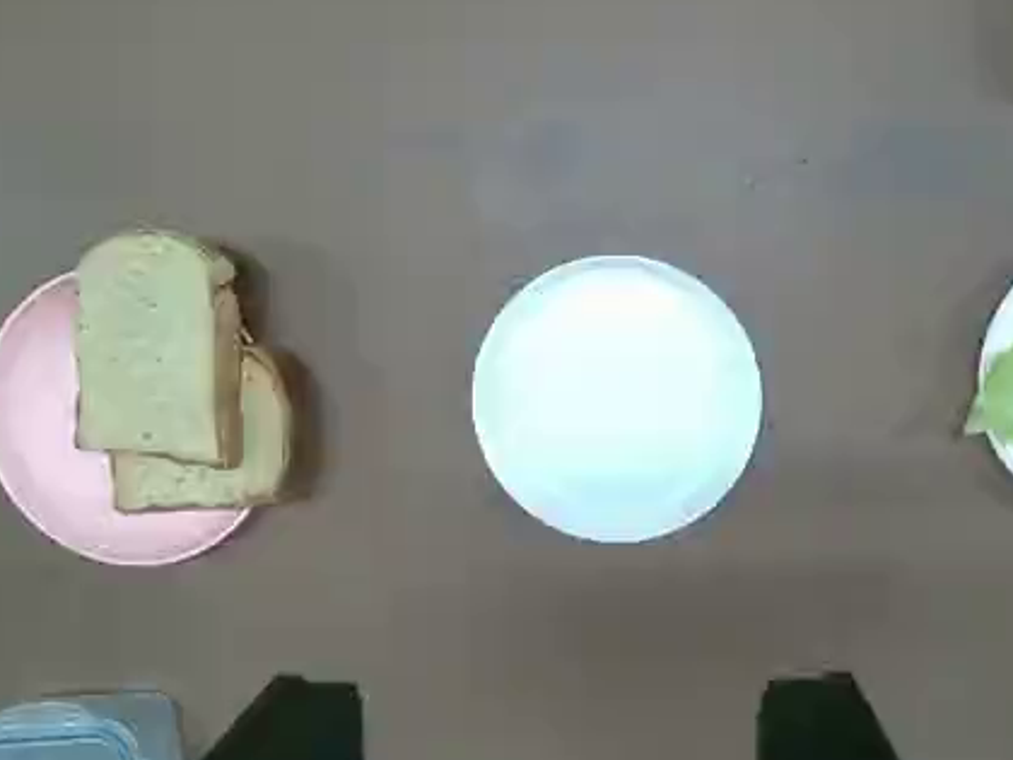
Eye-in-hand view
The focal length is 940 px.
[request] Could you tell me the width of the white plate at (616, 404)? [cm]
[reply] I'd estimate 18 centimetres.
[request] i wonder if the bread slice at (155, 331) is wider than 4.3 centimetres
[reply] yes
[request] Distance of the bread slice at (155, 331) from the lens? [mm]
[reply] The camera is 575 millimetres from the bread slice at (155, 331).
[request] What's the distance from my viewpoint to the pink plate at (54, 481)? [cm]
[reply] It's roughly 62 centimetres from the lens.
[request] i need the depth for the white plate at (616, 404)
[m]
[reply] It's 0.61 metres away.
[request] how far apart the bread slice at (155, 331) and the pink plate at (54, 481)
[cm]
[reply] Best guess: 14 centimetres.
